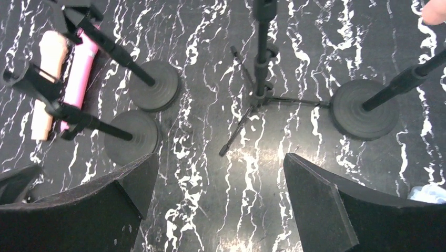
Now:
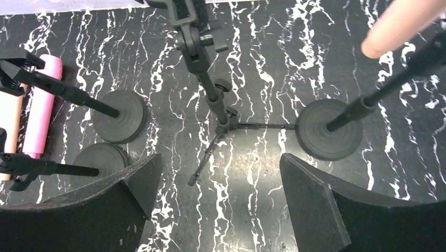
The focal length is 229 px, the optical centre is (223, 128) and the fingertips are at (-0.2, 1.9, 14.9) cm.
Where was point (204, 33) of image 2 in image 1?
out of view
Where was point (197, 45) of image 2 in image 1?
out of view
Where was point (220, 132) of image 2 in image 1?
[254, 105]
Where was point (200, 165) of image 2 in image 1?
[231, 137]
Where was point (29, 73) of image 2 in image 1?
[89, 23]
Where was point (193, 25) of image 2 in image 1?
out of view
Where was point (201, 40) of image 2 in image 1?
out of view
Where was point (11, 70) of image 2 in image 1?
[76, 17]
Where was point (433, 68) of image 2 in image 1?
out of view
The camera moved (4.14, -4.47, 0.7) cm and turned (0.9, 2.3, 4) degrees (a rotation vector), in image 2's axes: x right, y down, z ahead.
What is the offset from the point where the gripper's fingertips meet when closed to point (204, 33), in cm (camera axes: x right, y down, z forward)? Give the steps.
In image 1: out of view, so can't triangulate
Depth by eye ≈ 16.3 cm
Right of the camera = (x − centre x) × depth ÷ focal length = (204 − 223) × 16.3 ÷ 229 = -1.4 cm
Down from the camera = (y − centre y) × depth ÷ focal length = (33 − 128) × 16.3 ÷ 229 = -6.8 cm
From the fingertips = (right, down, depth) − fingertips = (-1.4, -6.8, 16.3) − (-0.2, 1.9, 14.9) = (-1.2, -8.7, 1.4) cm
Would closing now pinch that exact spot? no
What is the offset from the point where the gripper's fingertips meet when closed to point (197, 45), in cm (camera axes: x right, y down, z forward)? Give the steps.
In image 1: out of view, so can't triangulate
Depth by eye ≈ 16.3 cm
Right of the camera = (x − centre x) × depth ÷ focal length = (197 − 223) × 16.3 ÷ 229 = -1.9 cm
Down from the camera = (y − centre y) × depth ÷ focal length = (45 − 128) × 16.3 ÷ 229 = -5.9 cm
From the fingertips = (right, down, depth) − fingertips = (-1.9, -5.9, 16.3) − (-0.2, 1.9, 14.9) = (-1.7, -7.8, 1.4) cm
Would closing now pinch that exact spot? no
